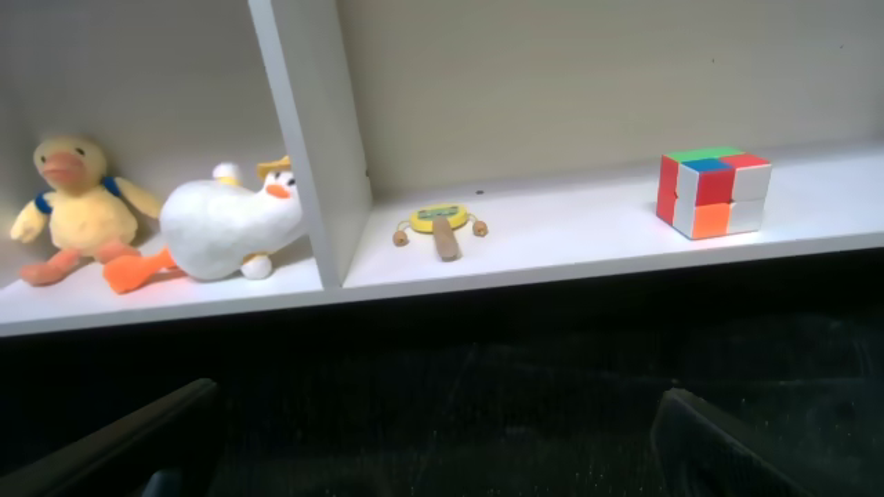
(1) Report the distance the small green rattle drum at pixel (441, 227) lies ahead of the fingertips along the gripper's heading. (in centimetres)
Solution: 27.3 cm
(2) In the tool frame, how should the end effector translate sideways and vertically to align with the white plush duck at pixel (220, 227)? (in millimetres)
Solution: 162 mm to the left and 63 mm down
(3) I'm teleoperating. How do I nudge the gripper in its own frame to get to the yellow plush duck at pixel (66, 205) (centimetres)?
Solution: 32.7 cm to the left, 7.3 cm down and 28.1 cm forward
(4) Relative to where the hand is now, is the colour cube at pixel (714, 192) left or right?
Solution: right
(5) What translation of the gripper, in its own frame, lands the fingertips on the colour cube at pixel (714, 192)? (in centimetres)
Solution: 19.3 cm to the right, 4.1 cm down and 23.6 cm forward
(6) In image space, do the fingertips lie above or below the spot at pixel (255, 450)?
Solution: above
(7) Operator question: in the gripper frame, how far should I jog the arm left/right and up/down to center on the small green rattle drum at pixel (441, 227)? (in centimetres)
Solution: 0.4 cm to the left and 8.8 cm down
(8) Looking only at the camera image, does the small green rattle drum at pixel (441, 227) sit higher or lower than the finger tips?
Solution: higher
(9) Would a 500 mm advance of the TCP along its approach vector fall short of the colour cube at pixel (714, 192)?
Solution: no
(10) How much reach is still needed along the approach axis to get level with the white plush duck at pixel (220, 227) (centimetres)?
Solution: 21.7 cm
